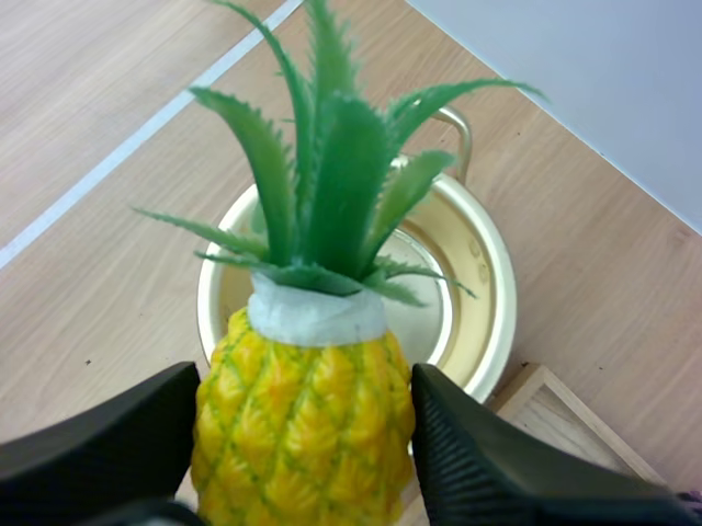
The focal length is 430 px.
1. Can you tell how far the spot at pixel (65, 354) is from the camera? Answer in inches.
11.5 in.
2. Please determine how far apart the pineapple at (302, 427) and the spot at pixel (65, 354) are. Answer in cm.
28.1 cm.
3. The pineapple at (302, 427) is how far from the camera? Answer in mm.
88 mm.
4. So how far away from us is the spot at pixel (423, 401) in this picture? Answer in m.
0.105 m.
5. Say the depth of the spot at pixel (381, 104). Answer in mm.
319 mm.
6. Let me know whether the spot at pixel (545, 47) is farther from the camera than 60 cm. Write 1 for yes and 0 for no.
0
